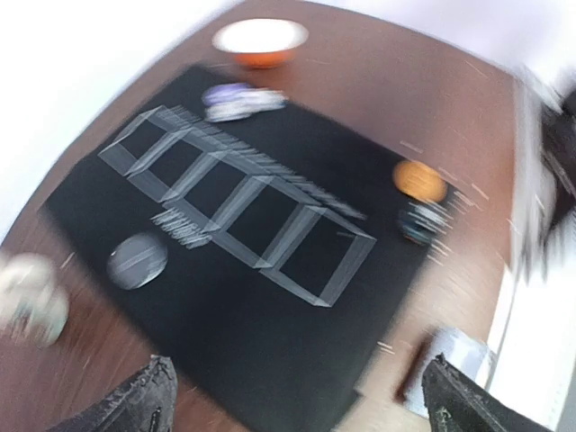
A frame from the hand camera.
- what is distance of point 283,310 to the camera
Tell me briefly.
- 302 mm or so.
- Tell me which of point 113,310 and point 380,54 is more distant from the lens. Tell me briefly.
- I'd go with point 380,54.
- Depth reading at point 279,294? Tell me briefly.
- Maybe 310 mm.
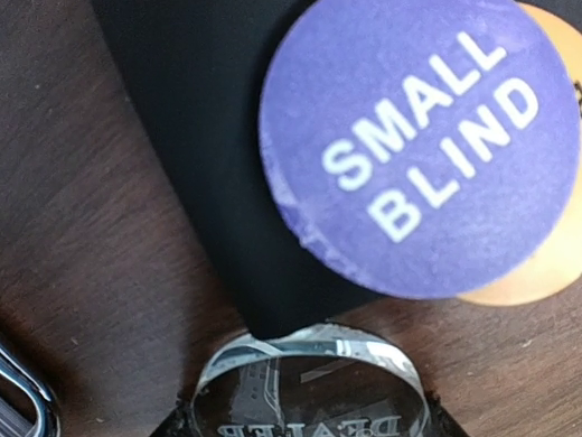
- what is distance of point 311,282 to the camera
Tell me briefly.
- 62 mm or so.
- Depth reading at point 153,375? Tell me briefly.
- Maybe 88 mm.
